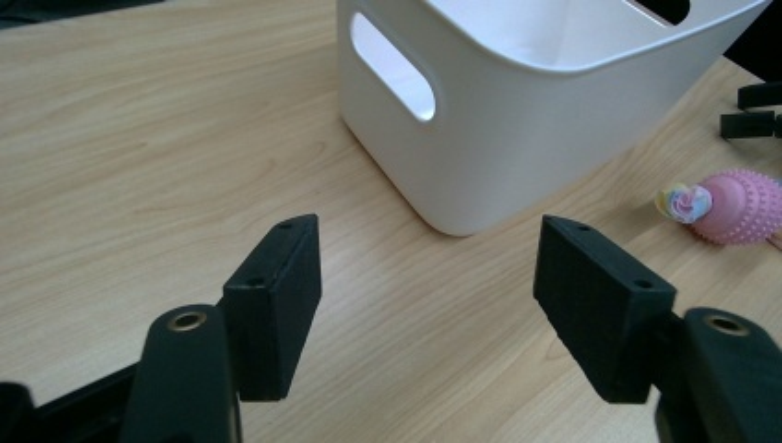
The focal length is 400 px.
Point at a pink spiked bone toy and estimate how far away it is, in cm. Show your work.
Position in the image: (729, 207)
Endpoints: (717, 242), (721, 172)
Size in pixels = √((721 − 717)² + (242 − 172)²) = 70 px
Actual size ≈ 5.2 cm
Distance = focal length × actual size ÷ size in pixels = 400 × 5.2 ÷ 70 = 29.7 cm
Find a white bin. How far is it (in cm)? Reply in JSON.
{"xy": [500, 91], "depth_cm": 17.1}
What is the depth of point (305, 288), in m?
0.09
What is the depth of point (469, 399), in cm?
22.8
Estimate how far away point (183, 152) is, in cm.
29.2
